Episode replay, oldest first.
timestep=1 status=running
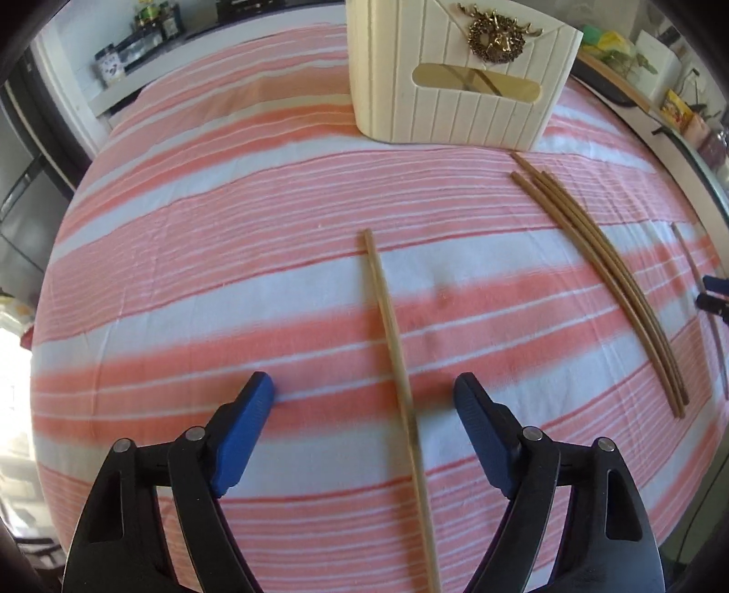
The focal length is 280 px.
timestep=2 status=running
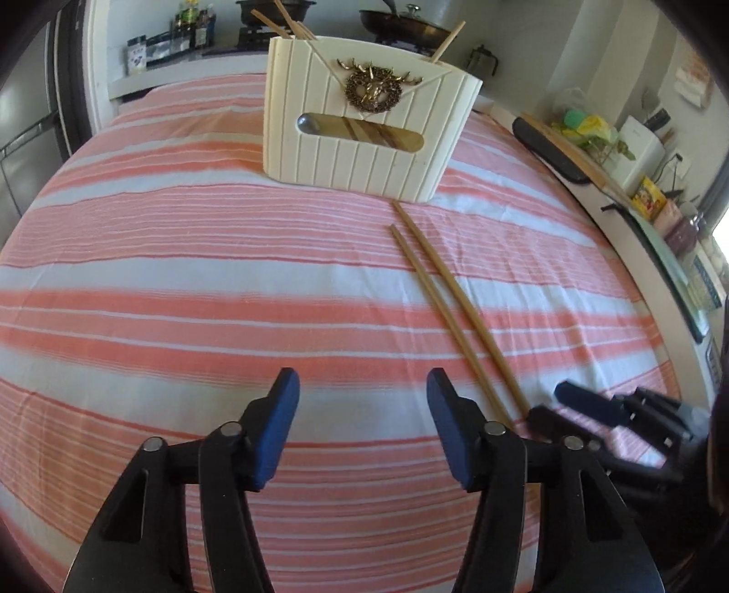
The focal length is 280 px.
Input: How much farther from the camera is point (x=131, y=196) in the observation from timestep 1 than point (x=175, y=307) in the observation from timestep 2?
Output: 3.3cm
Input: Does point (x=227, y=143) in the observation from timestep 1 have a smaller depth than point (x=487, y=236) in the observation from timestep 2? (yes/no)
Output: Yes
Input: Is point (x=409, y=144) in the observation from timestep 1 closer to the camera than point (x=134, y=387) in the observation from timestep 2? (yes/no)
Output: No
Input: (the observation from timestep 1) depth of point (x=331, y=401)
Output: 11.5cm
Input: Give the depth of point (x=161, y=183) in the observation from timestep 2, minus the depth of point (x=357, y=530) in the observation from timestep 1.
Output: 10.0cm
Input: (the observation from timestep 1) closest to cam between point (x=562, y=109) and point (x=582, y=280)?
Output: Point (x=582, y=280)
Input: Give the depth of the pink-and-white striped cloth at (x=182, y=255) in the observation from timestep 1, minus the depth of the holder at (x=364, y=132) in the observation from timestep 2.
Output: -4.0cm
